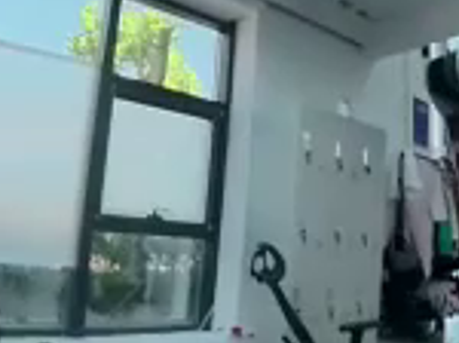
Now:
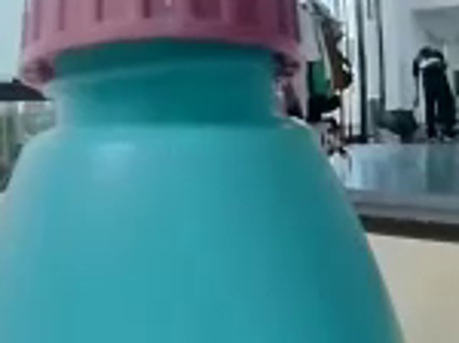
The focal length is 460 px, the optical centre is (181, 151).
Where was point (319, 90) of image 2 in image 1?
[445, 250]
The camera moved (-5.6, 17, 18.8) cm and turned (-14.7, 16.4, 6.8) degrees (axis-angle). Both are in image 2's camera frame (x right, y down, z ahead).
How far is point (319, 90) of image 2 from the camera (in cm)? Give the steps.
In image 1: (445, 250)
Lens distortion: too large to triangulate
Depth by eye ≈ 381.6 cm
